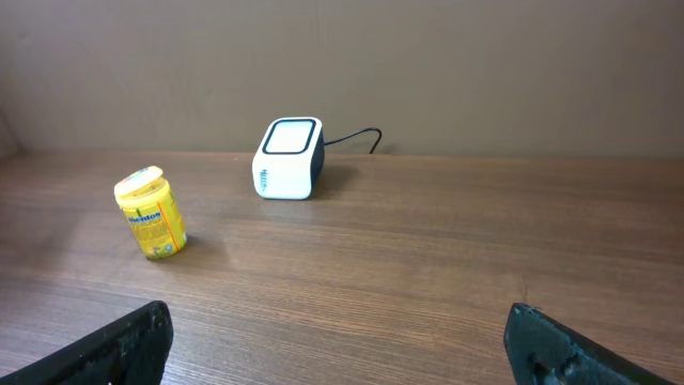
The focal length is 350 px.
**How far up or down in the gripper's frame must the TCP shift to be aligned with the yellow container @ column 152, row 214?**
down 11.5 centimeters

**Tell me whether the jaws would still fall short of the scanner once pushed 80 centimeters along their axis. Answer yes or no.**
no

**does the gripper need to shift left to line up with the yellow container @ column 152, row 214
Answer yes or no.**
yes

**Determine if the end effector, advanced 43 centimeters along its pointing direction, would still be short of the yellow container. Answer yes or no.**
no

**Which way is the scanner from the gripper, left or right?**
left

